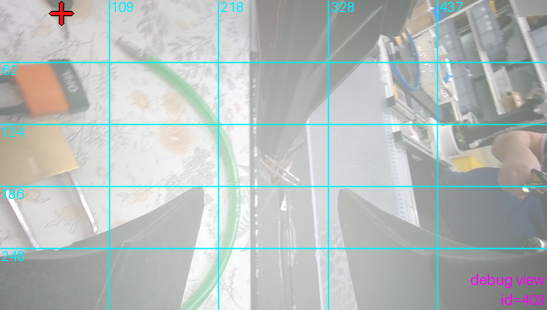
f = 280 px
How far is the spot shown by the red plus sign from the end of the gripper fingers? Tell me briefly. It's 28.7 cm.
